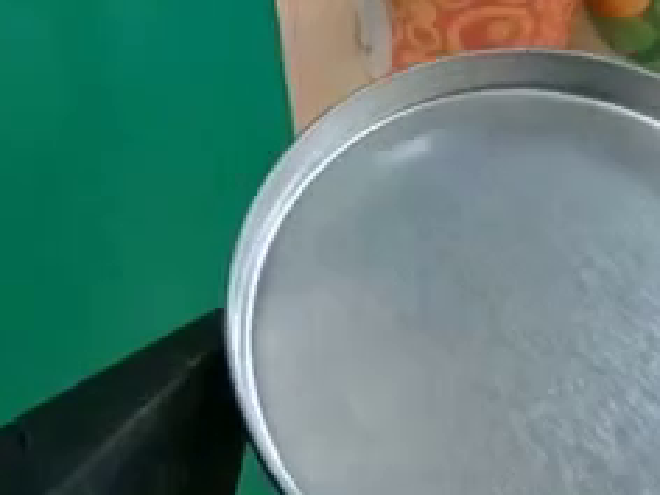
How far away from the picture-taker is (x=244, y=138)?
0.44 meters

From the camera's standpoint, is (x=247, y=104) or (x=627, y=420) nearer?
(x=627, y=420)

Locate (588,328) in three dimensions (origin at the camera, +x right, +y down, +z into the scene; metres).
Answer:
(0.028, 0.009, 0.097)

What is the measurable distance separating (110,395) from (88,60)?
406 mm

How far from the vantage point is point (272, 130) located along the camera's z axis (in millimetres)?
440

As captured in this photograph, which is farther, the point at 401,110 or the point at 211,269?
the point at 211,269

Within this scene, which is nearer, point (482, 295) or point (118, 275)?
point (482, 295)

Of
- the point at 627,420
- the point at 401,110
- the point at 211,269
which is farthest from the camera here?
the point at 211,269

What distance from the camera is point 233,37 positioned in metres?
0.47

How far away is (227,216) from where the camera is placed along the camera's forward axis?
0.42m

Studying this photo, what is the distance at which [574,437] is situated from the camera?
91 millimetres

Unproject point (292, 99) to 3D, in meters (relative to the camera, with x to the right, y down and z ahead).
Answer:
(-0.010, -0.043, 0.270)

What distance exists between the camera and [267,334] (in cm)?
9.9

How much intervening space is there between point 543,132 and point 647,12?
166mm

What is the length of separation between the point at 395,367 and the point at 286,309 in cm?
1.4

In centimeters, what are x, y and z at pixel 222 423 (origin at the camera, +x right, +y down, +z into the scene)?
(-1.1, 1.8, 9.8)

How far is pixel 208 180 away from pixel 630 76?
0.33 metres

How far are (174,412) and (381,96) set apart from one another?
0.04 m

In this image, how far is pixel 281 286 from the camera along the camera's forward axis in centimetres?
10.2

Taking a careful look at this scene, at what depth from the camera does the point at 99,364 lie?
38.7cm

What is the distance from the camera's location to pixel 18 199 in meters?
0.43

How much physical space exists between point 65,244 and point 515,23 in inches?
9.97

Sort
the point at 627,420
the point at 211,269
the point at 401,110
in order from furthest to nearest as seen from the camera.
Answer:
the point at 211,269
the point at 401,110
the point at 627,420
